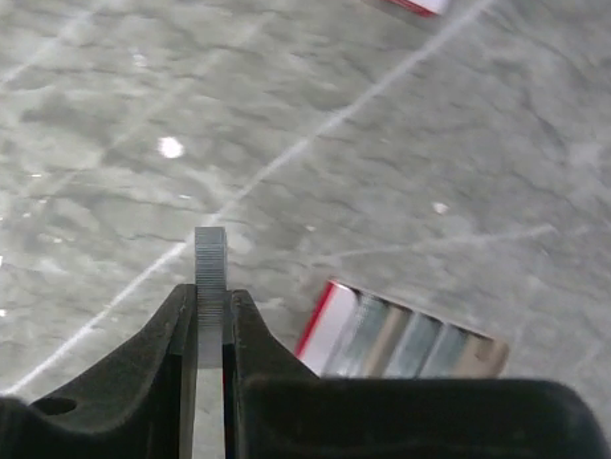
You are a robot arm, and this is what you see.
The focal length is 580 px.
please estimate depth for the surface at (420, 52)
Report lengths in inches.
Depth: 7.8 inches.
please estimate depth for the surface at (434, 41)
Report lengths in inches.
Depth: 7.8 inches.
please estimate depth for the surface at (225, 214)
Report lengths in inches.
Depth: 7.7 inches.
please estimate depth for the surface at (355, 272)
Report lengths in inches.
Depth: 8.3 inches.
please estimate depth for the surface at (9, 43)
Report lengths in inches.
Depth: 6.5 inches.
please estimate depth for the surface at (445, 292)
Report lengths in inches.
Depth: 8.8 inches.
